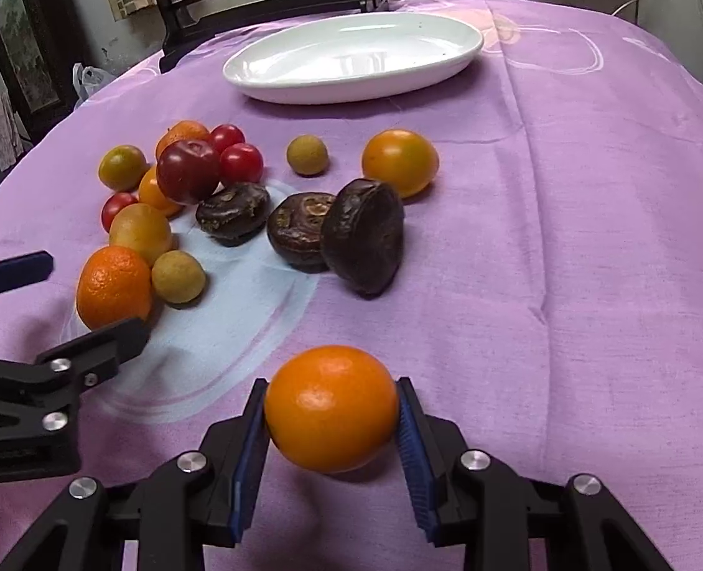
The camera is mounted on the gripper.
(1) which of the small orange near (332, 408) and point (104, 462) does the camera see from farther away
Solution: point (104, 462)
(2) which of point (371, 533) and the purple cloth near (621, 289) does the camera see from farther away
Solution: purple cloth near (621, 289)
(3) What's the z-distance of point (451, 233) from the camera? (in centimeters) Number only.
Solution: 17.8
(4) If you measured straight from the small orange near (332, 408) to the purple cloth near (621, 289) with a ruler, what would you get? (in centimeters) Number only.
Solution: 13.5
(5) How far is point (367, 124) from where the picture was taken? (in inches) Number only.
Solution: 10.2
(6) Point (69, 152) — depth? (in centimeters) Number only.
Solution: 35.3
